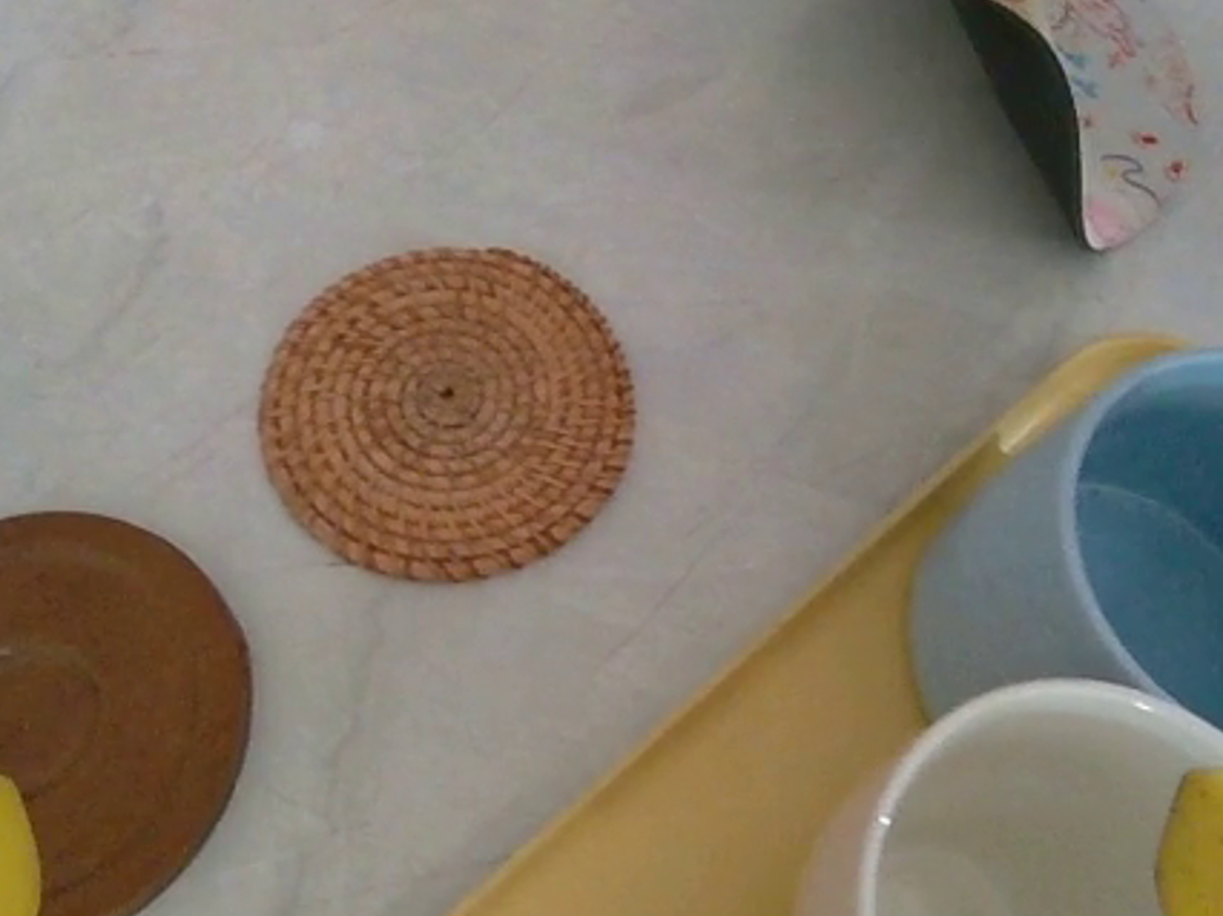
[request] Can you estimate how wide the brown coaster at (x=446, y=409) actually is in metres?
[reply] about 0.107 m
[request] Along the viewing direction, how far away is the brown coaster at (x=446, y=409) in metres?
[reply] about 0.324 m
